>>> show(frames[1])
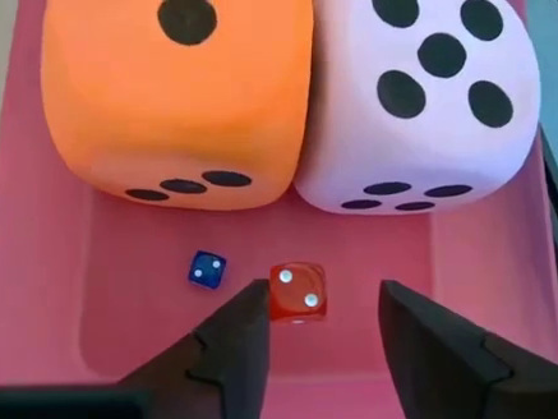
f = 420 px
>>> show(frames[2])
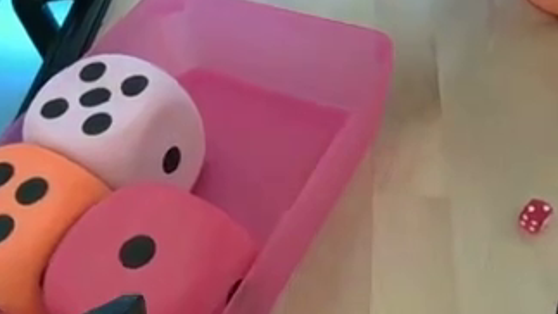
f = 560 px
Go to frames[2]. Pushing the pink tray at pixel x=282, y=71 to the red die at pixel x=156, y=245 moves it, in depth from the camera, closer
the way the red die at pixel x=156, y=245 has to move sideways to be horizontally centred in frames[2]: right.
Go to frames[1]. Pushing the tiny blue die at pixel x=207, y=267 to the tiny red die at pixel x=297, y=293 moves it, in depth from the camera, closer
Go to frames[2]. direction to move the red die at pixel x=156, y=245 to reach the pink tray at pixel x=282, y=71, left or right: right
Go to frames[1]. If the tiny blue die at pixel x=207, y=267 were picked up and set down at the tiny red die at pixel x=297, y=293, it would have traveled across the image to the right.
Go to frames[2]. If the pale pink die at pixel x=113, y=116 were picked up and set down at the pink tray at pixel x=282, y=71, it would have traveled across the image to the right.
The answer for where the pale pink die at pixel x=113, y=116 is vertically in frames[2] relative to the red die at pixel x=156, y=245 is up.
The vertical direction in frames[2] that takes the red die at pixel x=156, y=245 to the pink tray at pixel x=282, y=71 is up.
